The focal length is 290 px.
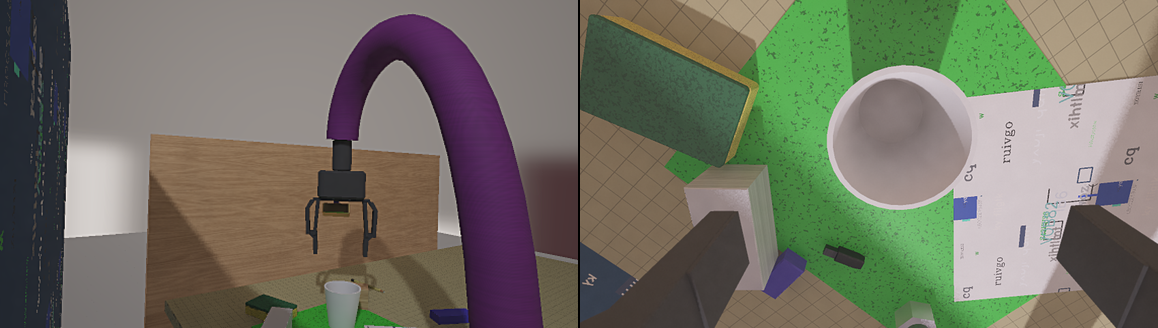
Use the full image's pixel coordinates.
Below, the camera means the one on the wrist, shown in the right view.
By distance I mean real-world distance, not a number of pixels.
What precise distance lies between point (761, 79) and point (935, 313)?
285 mm

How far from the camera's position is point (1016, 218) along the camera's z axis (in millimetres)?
268

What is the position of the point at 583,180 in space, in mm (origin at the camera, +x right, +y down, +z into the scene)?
(-245, 14, 252)

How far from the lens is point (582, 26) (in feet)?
0.678

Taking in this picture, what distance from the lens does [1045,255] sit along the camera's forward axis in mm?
284

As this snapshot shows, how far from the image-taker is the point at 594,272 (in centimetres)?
45.1

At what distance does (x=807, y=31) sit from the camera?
0.208 m

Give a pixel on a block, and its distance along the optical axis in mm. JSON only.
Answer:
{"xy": [751, 207], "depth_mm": 213}

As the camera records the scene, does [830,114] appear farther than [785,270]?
No

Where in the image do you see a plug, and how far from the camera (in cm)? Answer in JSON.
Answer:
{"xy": [844, 256], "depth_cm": 26.8}

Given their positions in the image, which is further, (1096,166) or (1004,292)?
(1004,292)

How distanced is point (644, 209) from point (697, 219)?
0.091 metres

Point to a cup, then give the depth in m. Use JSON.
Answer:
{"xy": [901, 137], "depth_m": 0.234}

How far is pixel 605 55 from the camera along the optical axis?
18.9 cm

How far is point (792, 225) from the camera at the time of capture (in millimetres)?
269

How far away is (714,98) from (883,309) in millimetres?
256

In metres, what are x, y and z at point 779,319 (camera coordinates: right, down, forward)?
(-0.096, 0.167, 0.315)

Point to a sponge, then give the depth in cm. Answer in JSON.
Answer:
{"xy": [663, 90], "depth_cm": 19.7}

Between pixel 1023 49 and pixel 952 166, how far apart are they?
0.115m

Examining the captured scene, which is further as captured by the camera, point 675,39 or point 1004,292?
point 1004,292

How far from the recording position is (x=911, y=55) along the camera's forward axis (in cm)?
21.5

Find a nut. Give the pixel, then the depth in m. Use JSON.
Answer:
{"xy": [914, 316], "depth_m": 0.287}
